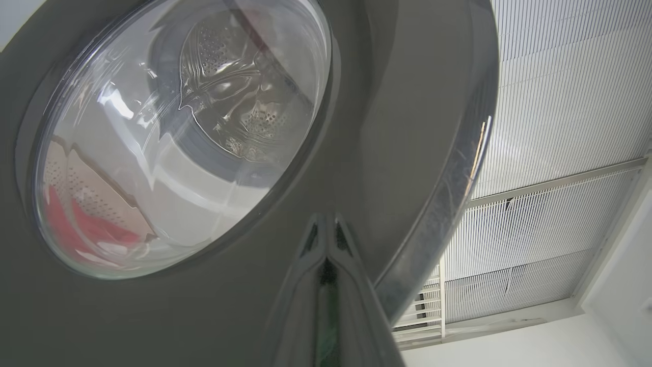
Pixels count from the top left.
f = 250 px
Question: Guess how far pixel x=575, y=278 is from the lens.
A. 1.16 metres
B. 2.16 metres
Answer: B

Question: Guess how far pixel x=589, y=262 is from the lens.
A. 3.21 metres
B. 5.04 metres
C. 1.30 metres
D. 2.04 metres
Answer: D

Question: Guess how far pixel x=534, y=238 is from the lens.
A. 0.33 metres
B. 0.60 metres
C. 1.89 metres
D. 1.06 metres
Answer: C

